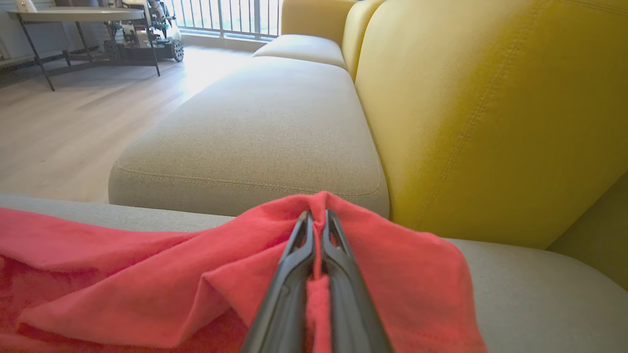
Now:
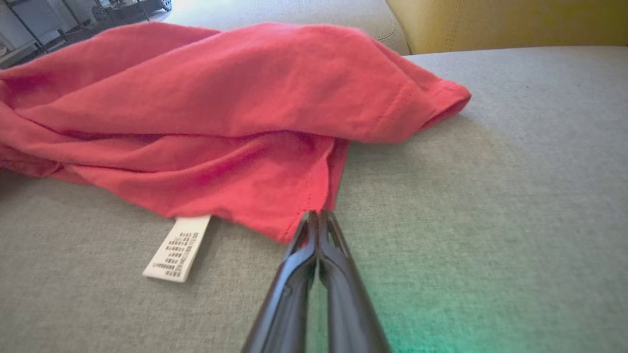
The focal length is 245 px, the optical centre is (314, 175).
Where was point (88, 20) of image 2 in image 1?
[96, 47]
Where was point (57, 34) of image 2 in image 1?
[59, 53]
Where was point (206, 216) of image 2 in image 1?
out of view
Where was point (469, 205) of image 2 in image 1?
out of view
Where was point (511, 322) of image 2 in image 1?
out of view
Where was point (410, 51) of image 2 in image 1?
[392, 205]
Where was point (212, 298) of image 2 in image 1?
out of view
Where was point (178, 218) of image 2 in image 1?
out of view
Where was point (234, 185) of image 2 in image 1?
out of view
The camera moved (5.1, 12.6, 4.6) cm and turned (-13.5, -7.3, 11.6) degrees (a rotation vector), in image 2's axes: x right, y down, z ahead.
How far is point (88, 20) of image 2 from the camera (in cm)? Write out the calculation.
In image 1: (96, 47)
Lens distortion: too large to triangulate
Depth ~ 207.1 cm
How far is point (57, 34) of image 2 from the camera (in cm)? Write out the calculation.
In image 1: (59, 53)
Lens distortion: too large to triangulate
Depth ~ 190.3 cm
